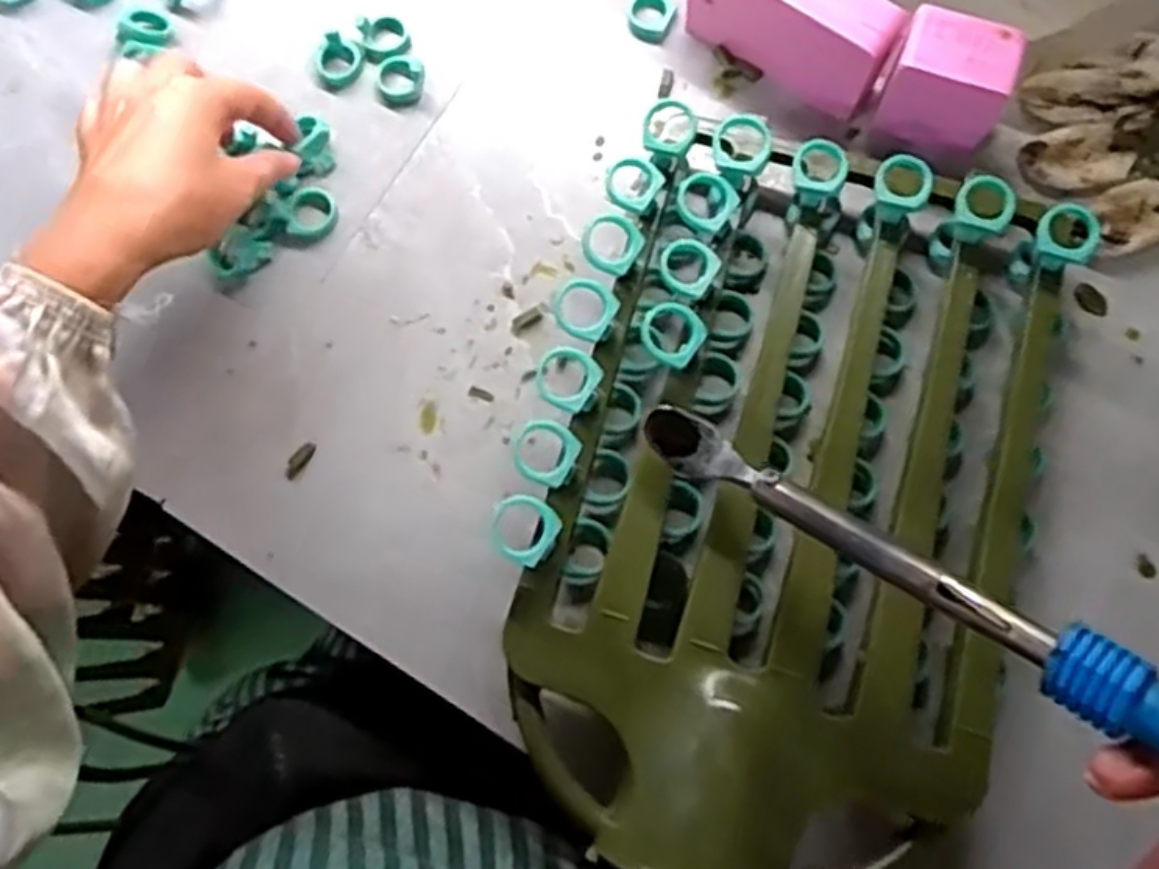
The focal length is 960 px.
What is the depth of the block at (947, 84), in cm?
48.6
